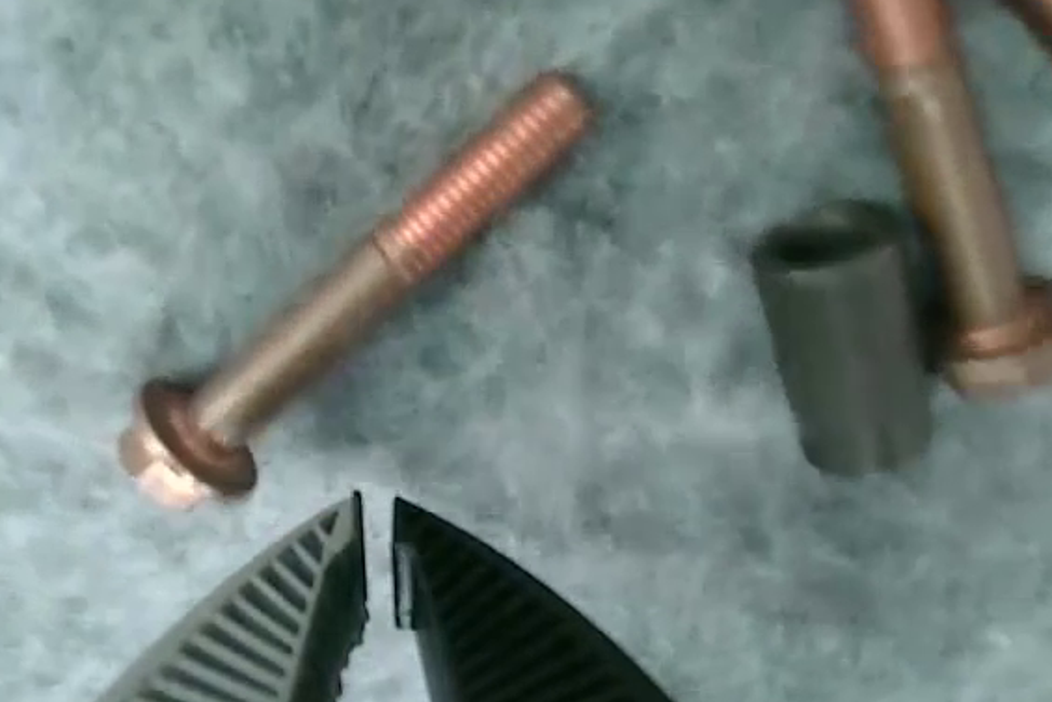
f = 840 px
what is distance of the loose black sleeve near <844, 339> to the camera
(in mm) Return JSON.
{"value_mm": 108}
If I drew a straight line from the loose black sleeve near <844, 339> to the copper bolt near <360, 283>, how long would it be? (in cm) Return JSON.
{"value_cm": 6.3}
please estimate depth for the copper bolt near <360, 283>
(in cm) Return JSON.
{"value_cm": 11.1}
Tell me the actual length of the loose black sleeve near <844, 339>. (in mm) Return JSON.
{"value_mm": 37}
